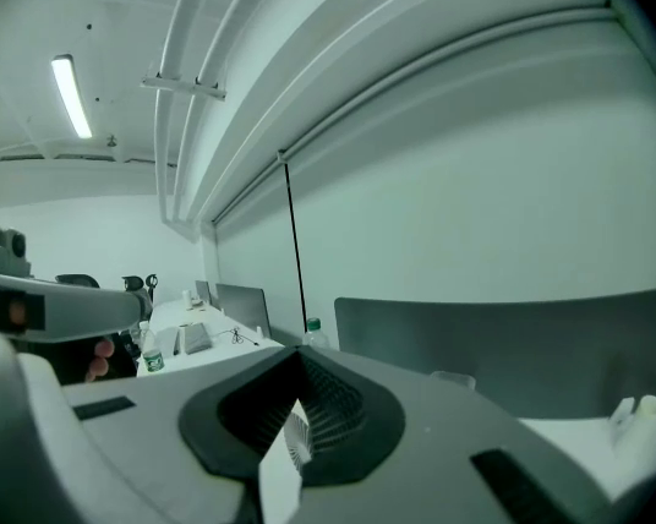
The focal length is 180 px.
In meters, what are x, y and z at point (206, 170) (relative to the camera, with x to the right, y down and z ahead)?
(-1.051, -0.812, 1.303)

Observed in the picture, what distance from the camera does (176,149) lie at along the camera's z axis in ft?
7.433

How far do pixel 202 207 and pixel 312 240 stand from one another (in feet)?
6.448

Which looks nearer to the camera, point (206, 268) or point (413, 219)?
point (413, 219)

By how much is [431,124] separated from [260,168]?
1086 millimetres

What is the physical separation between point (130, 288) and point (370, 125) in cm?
242.0

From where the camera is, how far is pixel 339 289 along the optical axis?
2.811 feet

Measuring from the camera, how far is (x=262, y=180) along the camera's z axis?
123.1 centimetres

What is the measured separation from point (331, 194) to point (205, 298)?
1.751 m

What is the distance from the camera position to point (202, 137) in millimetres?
1343

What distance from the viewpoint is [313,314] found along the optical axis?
100.3 centimetres

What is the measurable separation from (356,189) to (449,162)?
359 mm

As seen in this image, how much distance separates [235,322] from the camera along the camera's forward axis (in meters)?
1.072

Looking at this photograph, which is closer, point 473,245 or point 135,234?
point 473,245

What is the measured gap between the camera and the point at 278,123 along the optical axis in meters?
0.755

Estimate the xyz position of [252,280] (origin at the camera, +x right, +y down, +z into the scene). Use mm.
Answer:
(-645, 167, 1498)

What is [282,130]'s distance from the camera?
814mm

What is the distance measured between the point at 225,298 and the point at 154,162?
3284 mm

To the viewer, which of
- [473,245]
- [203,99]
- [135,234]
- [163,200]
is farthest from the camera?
[135,234]

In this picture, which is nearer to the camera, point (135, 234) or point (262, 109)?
point (262, 109)

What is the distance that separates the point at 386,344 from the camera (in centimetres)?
40.8

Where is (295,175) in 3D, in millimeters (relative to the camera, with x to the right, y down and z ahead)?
(-177, -497, 986)

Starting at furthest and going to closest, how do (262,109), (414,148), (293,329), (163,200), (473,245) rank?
(163,200), (293,329), (262,109), (414,148), (473,245)
